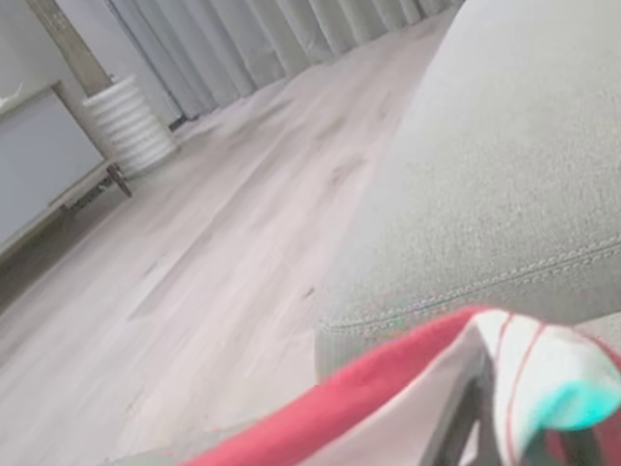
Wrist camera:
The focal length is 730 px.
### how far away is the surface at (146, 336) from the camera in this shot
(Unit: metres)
1.708

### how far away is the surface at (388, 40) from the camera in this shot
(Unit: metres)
3.542

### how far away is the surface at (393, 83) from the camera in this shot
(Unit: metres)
2.698

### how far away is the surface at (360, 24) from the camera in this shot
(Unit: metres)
3.732

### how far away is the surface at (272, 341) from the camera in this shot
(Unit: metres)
1.361

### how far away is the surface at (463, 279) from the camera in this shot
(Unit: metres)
0.462

